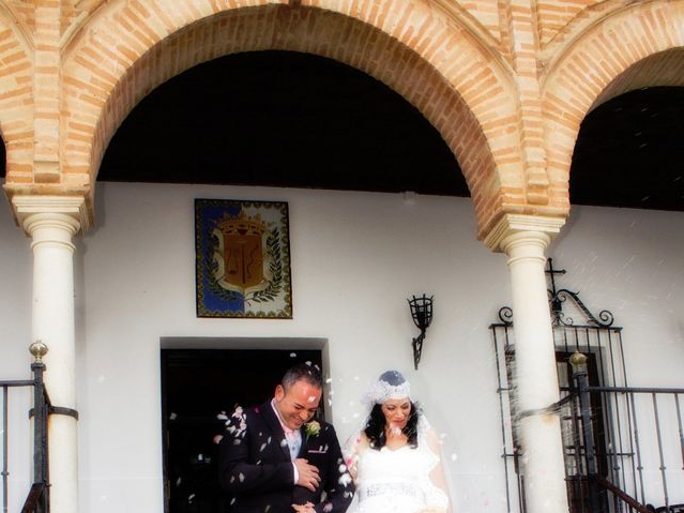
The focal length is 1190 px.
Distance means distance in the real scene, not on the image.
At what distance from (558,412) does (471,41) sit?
2.70 m

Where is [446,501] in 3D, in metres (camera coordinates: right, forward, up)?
(0.62, 7.06, -1.45)

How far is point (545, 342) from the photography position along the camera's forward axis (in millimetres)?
8078

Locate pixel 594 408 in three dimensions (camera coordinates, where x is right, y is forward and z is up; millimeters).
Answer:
(2279, 10735, -1371)

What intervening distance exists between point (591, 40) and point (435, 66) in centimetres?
126

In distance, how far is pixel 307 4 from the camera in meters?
8.24

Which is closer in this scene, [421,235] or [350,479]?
[350,479]

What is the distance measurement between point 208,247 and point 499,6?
3219 millimetres

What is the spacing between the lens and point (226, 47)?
8.42m

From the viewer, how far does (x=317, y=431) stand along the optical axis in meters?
6.91

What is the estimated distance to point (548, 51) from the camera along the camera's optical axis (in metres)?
8.66

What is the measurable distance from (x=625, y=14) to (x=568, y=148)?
3.86ft

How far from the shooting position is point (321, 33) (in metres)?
8.49

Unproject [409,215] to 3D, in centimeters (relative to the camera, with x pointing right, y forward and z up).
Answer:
(61, 1077, 37)

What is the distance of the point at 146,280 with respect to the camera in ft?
32.5

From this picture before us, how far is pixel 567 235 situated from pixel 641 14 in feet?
9.46

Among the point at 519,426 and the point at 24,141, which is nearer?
the point at 24,141

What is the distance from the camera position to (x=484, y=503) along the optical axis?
33.1 ft

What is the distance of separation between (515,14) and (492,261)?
2.82 metres

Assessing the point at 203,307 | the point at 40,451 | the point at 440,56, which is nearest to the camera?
the point at 40,451

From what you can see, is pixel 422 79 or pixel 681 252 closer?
pixel 422 79

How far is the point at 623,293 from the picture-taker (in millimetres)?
11204

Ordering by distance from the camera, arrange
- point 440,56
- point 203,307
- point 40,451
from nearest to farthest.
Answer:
point 40,451, point 440,56, point 203,307
